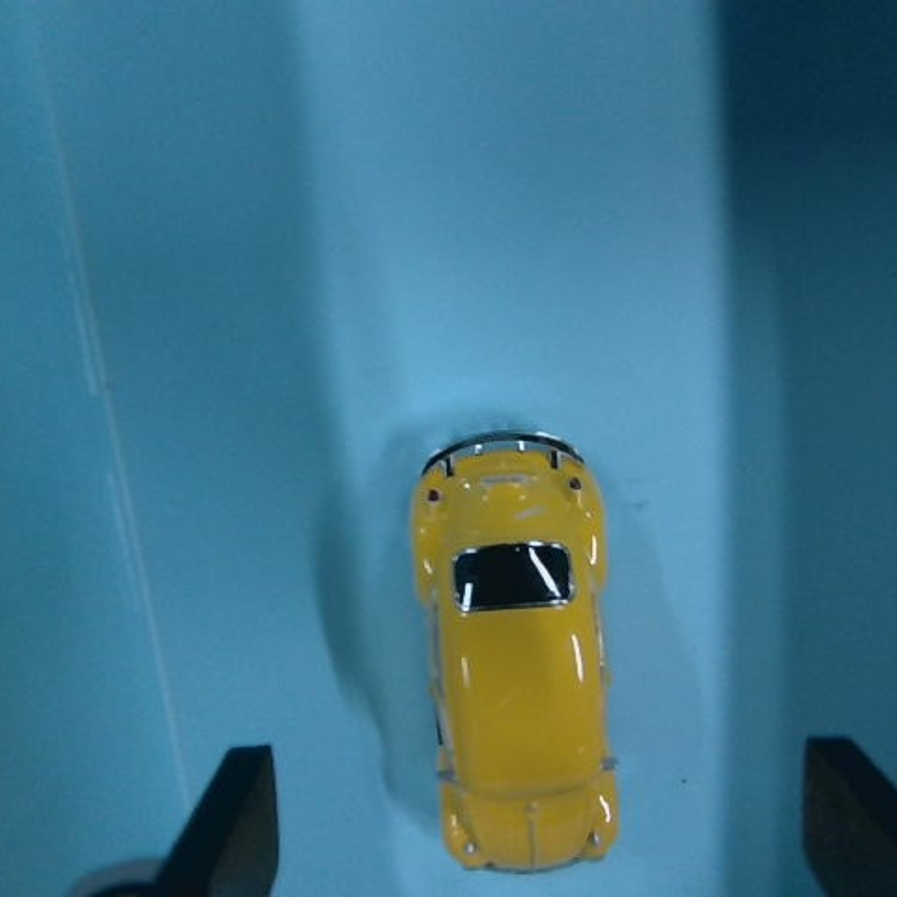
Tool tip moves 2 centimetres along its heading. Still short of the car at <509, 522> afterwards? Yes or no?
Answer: yes
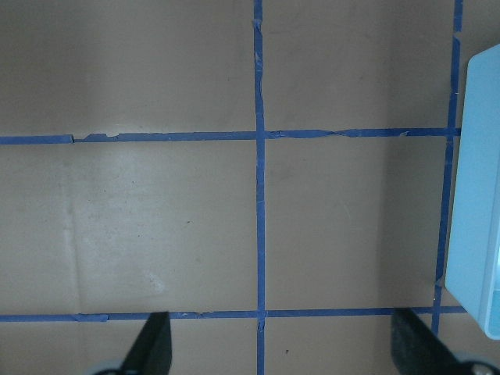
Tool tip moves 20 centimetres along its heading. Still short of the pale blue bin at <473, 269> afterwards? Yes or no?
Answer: yes
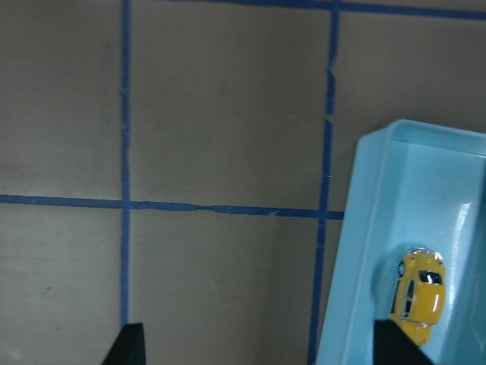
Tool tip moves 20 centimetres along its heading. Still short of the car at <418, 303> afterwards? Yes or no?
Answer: yes
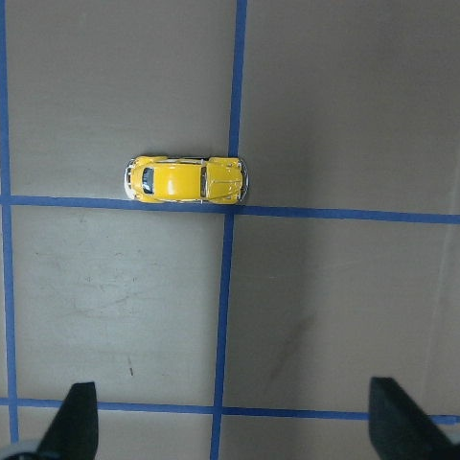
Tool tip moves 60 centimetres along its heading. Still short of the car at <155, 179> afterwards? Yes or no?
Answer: no
